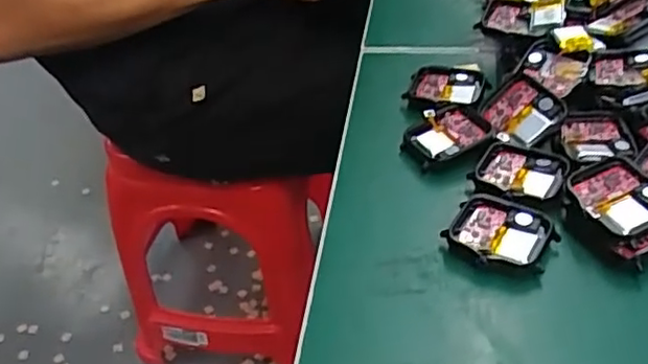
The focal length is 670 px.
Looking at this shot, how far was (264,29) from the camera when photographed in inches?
28.44

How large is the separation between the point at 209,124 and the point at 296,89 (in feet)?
0.355

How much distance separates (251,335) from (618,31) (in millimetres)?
738

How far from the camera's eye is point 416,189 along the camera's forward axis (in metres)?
0.357

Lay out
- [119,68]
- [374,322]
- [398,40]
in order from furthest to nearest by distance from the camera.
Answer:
[119,68] > [398,40] > [374,322]

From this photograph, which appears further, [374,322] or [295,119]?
[295,119]

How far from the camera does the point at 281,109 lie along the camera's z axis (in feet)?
2.482

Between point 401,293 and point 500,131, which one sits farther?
point 500,131

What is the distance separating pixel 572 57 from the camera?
38.8 centimetres

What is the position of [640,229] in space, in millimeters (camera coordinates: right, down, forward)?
(143, 21, 302)

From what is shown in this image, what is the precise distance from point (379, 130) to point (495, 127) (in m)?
0.067

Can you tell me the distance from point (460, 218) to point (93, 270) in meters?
1.105

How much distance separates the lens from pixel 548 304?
0.298 metres

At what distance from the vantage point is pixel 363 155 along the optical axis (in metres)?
0.386

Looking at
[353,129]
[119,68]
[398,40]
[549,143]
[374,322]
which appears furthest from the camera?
[119,68]

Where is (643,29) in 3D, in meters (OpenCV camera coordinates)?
(0.192, -0.091, 0.402)

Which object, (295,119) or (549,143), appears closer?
(549,143)

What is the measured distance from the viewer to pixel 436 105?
0.392 metres

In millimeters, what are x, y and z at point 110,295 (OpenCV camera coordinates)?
(-397, 210, 1241)

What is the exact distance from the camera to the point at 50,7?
0.568 m

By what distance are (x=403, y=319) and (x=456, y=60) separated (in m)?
0.215

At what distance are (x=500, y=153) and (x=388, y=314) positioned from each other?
11.4 centimetres

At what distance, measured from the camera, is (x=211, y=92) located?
731 millimetres
